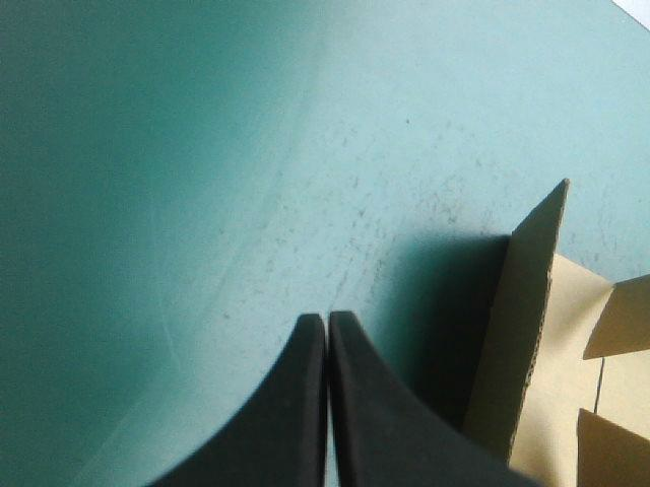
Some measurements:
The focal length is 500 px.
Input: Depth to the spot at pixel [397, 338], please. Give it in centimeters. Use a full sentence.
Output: The range from the camera to the spot at pixel [397, 338] is 33.1 cm.
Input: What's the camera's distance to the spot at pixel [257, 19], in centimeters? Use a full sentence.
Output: The z-distance from the camera to the spot at pixel [257, 19] is 34.5 cm.
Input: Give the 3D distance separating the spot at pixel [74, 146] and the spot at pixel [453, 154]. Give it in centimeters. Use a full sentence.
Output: In the real scene, the spot at pixel [74, 146] and the spot at pixel [453, 154] are separated by 25.7 cm, point to point.
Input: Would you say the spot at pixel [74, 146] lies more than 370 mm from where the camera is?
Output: No
